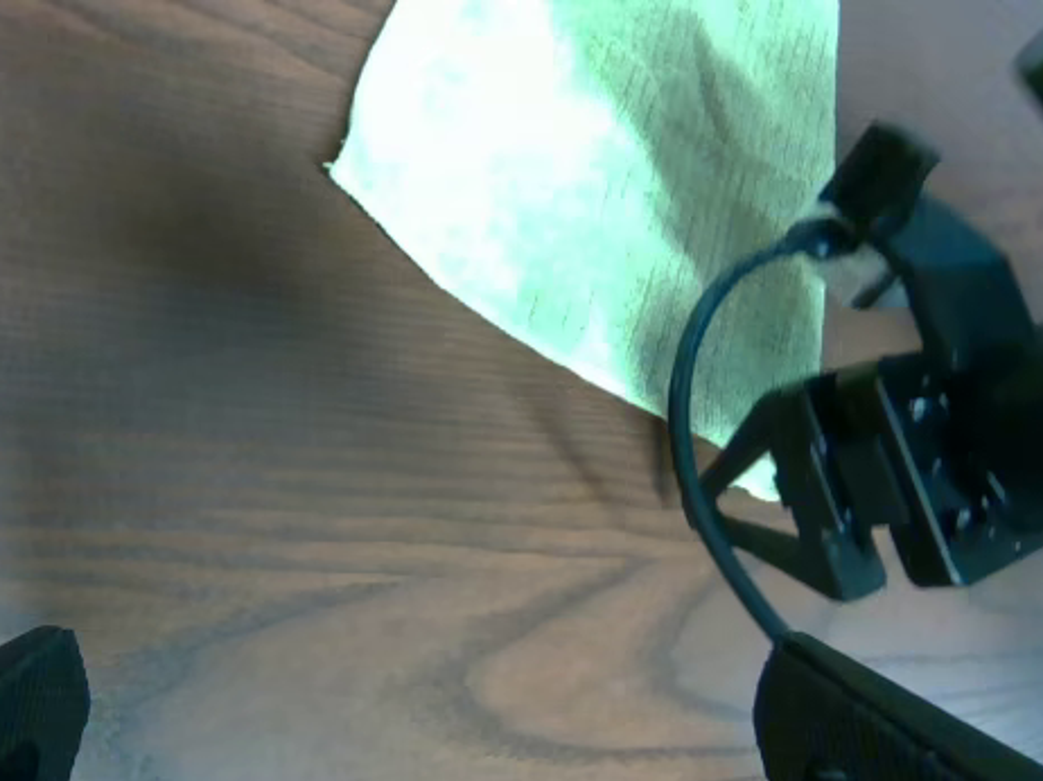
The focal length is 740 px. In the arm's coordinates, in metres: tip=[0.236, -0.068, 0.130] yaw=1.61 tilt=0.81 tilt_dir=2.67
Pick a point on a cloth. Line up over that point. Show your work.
Cloth: pixel (592, 138)
Going straight down, the gripper lands at: (192, 615)
Error right in the picture ≈ 0.155 m
Error up in the picture ≈ 0.201 m
Picture right, in the arm's axes = (cos(yaw), sin(yaw)) = (cos(1.61), sin(1.61)) = (-0.039, 0.999)
Picture up, in the arm's axes = (-sin(yaw), cos(yaw)) = (-0.999, -0.039)
Move = error right × picture right + error up × picture up = 0.155 × (-0.039, 0.999) + 0.201 × (-0.999, -0.039) = (-0.207, 0.147) m
New position = tip + move = (0.236, -0.068) + (-0.207, 0.147) = (0.029, 0.079) m
Distance to move = √((-0.207)² + 0.147²) = 0.254 m
Already lined up (within 0.02 m)? 0.254 ≥ 0.02, so no
